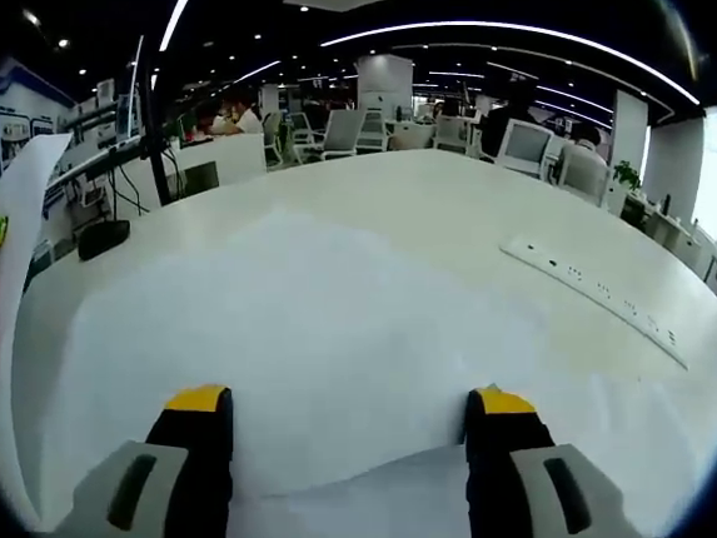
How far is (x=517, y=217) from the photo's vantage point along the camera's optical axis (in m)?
0.330

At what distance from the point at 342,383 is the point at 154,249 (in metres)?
0.265

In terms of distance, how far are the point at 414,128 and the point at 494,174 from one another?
2938 millimetres

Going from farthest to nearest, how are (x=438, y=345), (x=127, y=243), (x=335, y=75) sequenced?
(x=335, y=75)
(x=127, y=243)
(x=438, y=345)

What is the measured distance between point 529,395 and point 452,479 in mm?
65

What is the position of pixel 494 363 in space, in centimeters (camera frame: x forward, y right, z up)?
(13.1, 7.9, -5.4)

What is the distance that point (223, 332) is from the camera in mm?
146

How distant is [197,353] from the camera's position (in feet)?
0.426

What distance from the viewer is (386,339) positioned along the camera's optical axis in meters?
0.148

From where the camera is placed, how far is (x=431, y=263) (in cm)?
21.7

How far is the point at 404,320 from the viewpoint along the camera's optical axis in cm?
16.1

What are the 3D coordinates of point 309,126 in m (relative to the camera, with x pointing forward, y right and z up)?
(3.626, -0.740, 2.215)

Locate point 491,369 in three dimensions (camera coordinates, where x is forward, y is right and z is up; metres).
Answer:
(0.127, 0.075, -0.056)

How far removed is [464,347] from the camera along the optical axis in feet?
0.466

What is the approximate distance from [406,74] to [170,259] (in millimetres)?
6748

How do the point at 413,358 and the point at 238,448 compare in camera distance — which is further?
the point at 413,358

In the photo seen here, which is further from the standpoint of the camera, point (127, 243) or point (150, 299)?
point (127, 243)

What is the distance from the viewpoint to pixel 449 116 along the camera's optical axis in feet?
9.421

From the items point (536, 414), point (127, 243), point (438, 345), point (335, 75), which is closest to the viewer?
point (536, 414)

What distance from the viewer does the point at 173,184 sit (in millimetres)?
1364

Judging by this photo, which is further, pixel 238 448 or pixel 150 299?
pixel 150 299

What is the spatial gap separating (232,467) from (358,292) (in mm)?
136

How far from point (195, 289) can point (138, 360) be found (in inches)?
3.02
